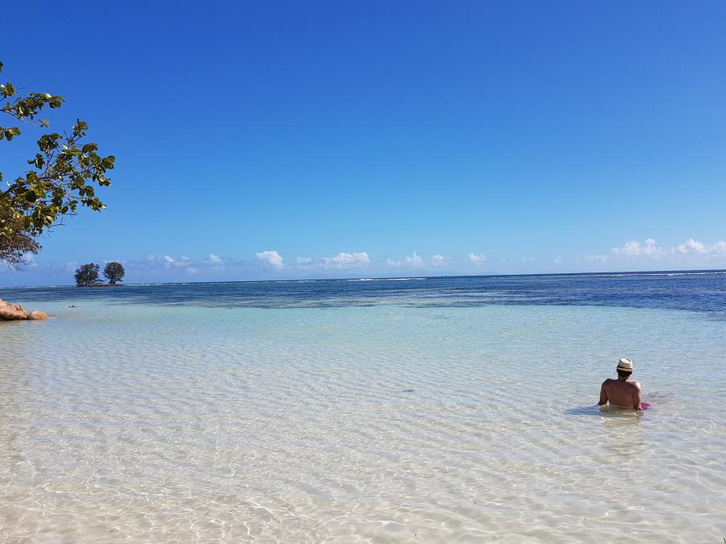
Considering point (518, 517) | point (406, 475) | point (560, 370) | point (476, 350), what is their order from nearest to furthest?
1. point (518, 517)
2. point (406, 475)
3. point (560, 370)
4. point (476, 350)

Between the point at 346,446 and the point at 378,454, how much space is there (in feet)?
1.79

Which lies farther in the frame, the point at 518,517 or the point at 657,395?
the point at 657,395

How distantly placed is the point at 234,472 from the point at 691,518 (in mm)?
4877

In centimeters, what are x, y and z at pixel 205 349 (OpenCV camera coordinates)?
(-515, 253, 1664)

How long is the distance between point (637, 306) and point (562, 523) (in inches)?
1272

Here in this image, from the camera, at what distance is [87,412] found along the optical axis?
891 centimetres

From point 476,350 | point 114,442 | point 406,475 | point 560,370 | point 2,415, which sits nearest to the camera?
point 406,475

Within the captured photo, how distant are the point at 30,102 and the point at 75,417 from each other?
5273 mm

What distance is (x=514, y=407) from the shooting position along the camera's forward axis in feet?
28.9

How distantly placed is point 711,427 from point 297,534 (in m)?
6.27

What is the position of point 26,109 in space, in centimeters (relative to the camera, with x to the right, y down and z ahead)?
(-391, -188, 593)

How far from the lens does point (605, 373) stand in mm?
11680

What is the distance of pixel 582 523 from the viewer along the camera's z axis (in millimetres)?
4780

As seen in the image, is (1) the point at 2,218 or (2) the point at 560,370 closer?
(1) the point at 2,218

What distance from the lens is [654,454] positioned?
6419 mm

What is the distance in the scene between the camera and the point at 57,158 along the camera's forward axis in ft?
19.7

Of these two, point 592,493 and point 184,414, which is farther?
point 184,414

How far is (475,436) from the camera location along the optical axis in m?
7.34

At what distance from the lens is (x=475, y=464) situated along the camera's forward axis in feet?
20.8

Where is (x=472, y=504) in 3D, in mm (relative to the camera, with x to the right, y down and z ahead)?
(1129, 2403, 5251)

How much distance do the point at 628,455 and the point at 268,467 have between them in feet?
14.9

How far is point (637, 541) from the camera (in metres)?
4.44
